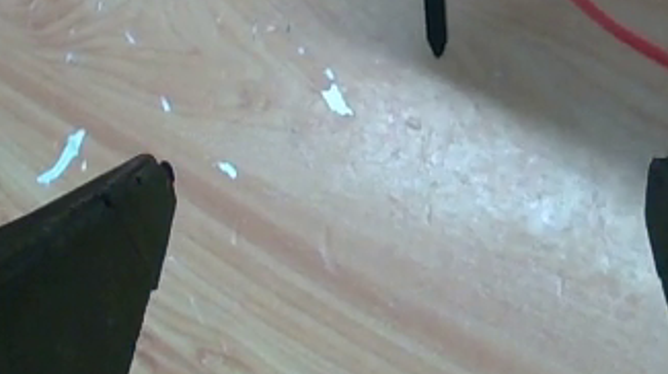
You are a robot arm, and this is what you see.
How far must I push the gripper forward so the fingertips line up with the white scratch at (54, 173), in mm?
57 mm

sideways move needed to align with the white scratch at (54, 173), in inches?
Left by 4.2 in

